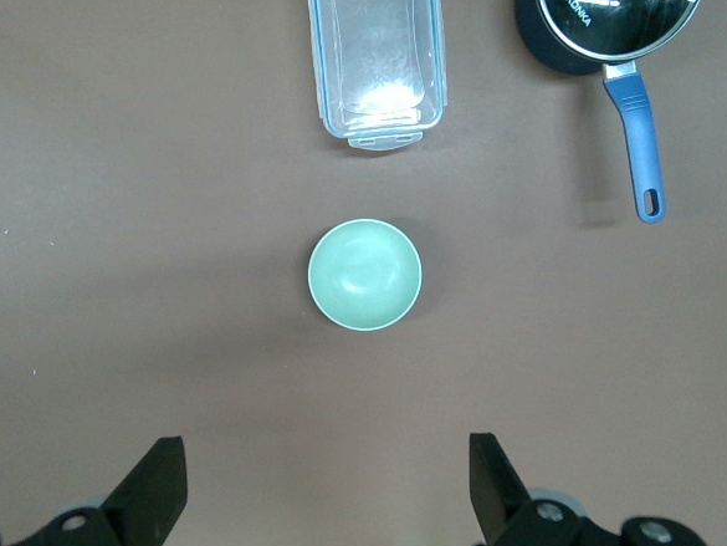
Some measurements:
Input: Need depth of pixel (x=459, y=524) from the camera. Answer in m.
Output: 0.683
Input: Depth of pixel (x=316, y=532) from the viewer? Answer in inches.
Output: 27.0
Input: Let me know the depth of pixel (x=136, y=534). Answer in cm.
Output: 11.7
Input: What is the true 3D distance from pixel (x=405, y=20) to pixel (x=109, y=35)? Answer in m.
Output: 0.357
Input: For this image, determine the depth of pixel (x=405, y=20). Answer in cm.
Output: 53.4
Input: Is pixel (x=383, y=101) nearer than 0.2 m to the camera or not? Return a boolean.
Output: False
